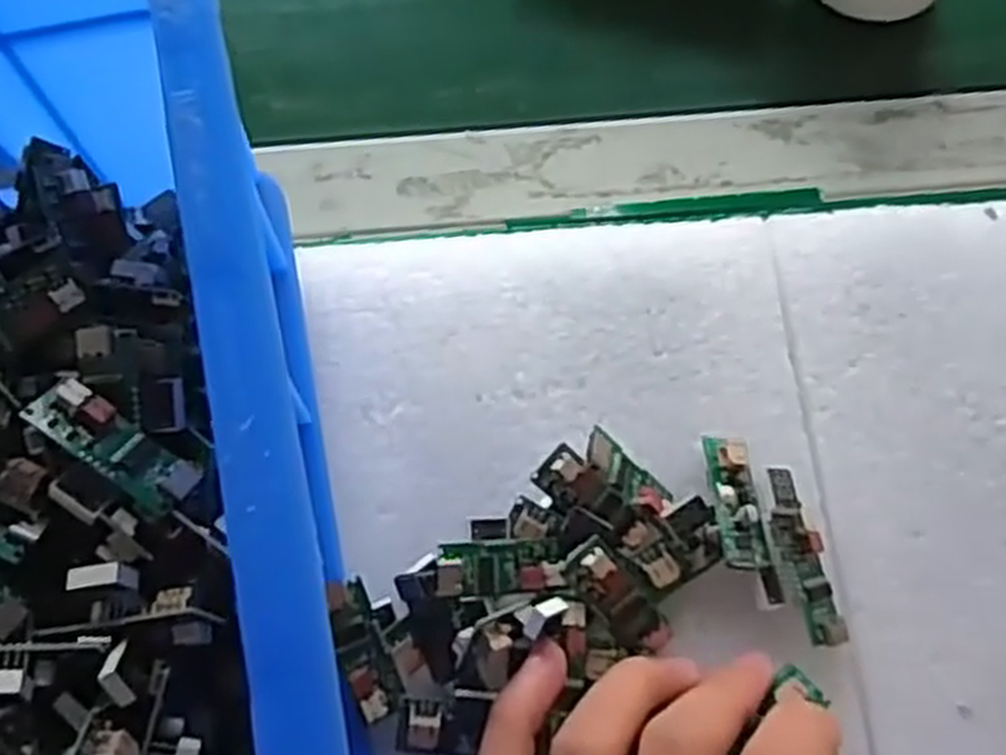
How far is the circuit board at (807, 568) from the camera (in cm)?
28.8
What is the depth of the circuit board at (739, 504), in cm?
29.3
